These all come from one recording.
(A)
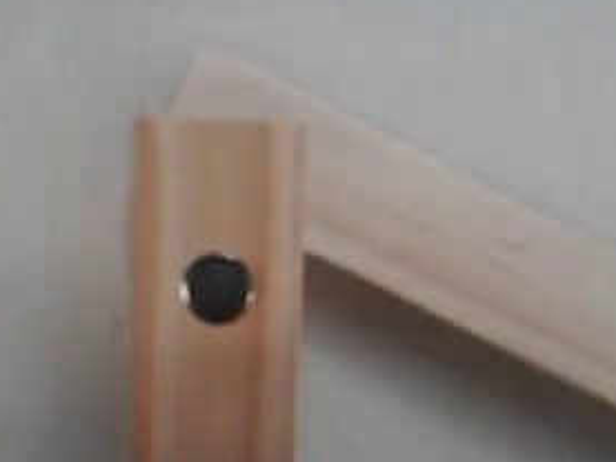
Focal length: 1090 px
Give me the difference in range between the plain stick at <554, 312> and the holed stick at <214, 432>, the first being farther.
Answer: About 1.8 in further away.
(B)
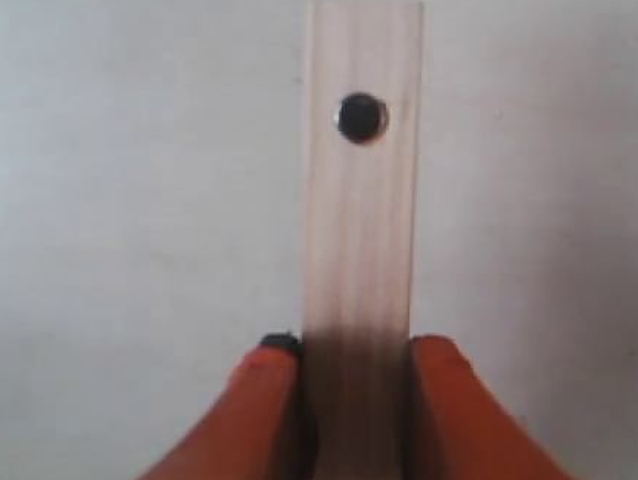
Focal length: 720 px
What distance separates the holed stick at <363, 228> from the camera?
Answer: The camera is 3.9 in from the holed stick at <363, 228>.
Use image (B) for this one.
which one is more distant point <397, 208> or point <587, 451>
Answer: Looks like point <587, 451>.
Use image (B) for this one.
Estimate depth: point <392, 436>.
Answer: It's roughly 3.4 in from the lens.
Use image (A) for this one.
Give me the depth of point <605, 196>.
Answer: About 6.1 in from the camera.
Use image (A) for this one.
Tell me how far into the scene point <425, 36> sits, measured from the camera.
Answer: Depth: 5.9 in.
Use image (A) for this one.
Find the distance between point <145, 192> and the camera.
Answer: 3.9 in, roughly.
